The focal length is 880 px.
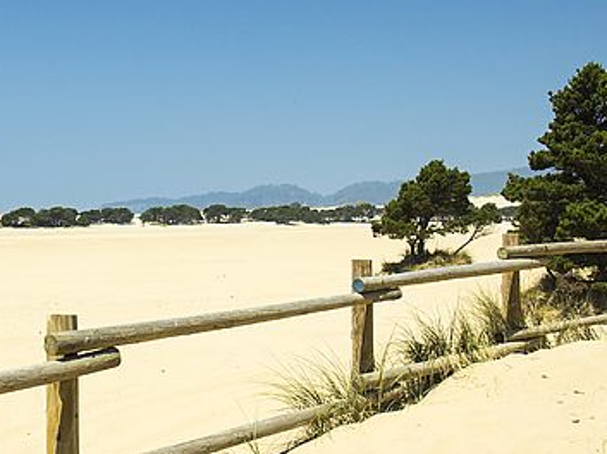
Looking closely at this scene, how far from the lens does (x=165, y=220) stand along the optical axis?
54488mm

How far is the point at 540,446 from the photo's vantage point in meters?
6.00

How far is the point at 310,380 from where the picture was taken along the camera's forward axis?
720 centimetres

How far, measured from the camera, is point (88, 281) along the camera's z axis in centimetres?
2297

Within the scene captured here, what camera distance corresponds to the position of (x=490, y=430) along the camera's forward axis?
6.21 meters

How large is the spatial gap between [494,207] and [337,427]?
1584 centimetres

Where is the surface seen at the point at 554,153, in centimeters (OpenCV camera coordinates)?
(453, -135, 1744)

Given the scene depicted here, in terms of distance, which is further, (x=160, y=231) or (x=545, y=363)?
(x=160, y=231)

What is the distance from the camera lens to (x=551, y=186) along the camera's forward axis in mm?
17002

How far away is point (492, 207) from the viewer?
20.9 metres

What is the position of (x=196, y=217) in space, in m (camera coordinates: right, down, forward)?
(-6.96, -0.61, 56.46)

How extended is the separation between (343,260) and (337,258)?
536mm

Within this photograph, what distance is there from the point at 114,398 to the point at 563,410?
4809 mm

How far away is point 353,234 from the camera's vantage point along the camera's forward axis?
41.5 m

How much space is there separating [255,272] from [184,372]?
14.5m

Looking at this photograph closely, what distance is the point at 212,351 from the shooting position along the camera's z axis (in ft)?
39.2

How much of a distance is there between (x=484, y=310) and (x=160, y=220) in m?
47.1

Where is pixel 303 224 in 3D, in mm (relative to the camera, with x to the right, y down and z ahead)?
(-192, -144, 53231)

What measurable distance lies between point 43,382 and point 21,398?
5253 millimetres
